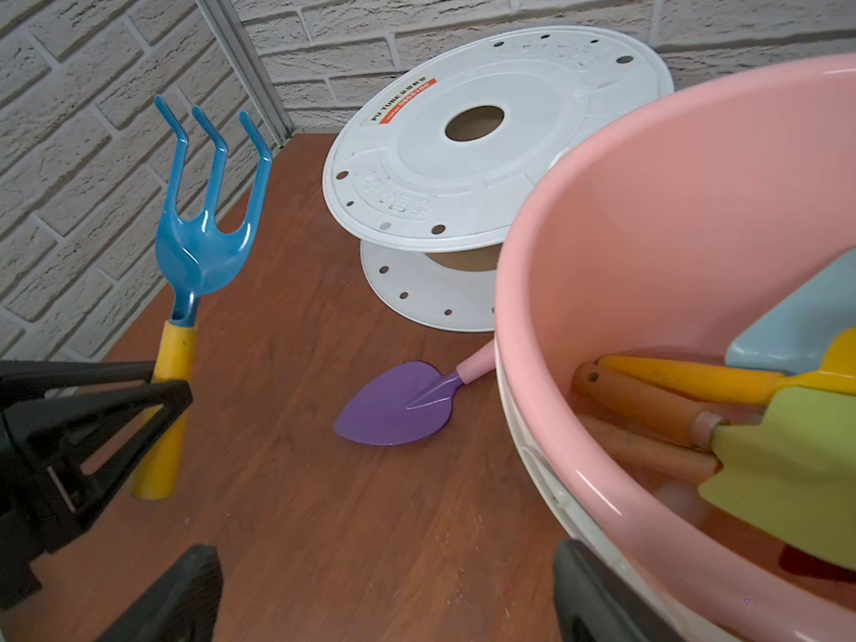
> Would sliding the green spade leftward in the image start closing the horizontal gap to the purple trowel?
yes
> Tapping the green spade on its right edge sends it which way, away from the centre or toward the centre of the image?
toward the centre
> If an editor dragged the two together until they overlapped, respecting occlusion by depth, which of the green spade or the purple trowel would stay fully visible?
the green spade
